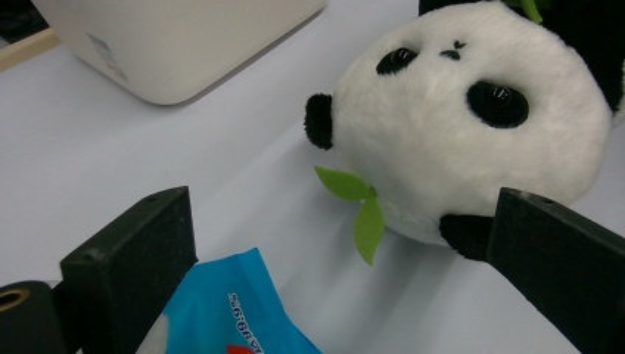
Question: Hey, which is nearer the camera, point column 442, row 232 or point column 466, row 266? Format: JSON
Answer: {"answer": "point column 442, row 232"}

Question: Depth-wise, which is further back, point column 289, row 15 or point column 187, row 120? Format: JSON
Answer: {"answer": "point column 289, row 15"}

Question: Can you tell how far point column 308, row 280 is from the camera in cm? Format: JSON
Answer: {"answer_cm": 19}

